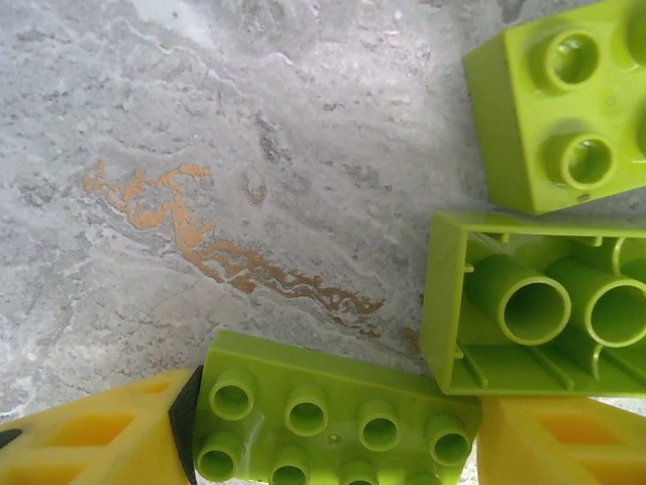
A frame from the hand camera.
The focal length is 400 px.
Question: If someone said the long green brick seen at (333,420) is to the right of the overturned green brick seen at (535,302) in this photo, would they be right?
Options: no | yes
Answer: no

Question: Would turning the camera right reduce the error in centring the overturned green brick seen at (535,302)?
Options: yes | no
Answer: yes

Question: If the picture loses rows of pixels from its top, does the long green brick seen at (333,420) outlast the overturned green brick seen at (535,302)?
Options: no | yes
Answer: yes

